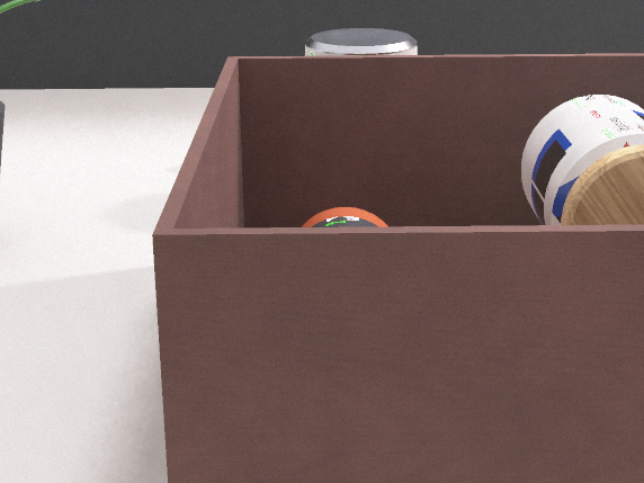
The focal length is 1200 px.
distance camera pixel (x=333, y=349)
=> 41 centimeters
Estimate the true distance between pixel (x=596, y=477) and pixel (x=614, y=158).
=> 14 centimeters
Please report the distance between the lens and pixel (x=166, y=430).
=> 42 centimeters
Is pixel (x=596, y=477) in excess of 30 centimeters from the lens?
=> Yes
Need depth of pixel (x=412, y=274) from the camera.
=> 40 centimeters
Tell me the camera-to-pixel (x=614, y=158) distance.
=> 49 centimeters
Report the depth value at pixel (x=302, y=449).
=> 42 centimeters
